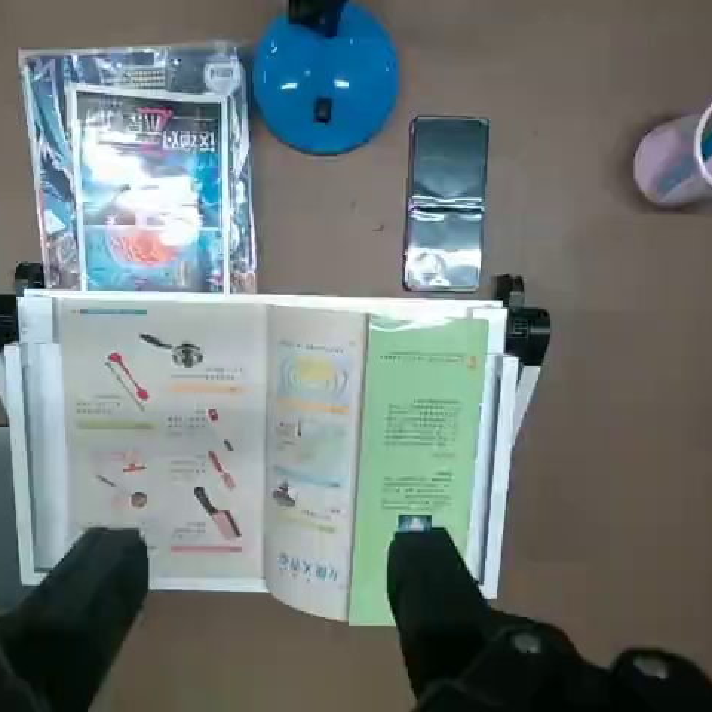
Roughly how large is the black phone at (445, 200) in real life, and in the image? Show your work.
True size ≈ 16.6 cm
Edge pixels: (441, 290), (450, 116)
Size in pixels = √((450 − 441)² + (290 − 116)²) = 174 px
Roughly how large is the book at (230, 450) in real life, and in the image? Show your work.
True size ≈ 33.0 cm
Edge pixels: (66, 434), (474, 474)
Size in pixels = √((474 − 66)² + (474 − 434)²) = 410 px
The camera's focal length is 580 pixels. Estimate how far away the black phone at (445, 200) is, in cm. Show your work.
Distance from the camera = focal length × true size ÷ size in pixels = 580 × 16.6 ÷ 174 = 55.3 cm
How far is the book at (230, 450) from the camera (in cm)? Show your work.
Distance from the camera = focal length × true size ÷ size in pixels = 580 × 33.0 ÷ 410 = 46.7 cm
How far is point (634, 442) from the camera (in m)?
0.603
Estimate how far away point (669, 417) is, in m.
0.598
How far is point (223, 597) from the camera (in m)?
0.639
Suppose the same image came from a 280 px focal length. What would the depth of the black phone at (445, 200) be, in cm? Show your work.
Distance from the camera = focal length × true size ÷ size in pixels = 280 × 16.6 ÷ 174 = 26.7 cm
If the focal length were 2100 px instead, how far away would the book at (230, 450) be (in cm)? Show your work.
Distance from the camera = focal length × true size ÷ size in pixels = 2100 × 33.0 ÷ 410 = 169.0 cm
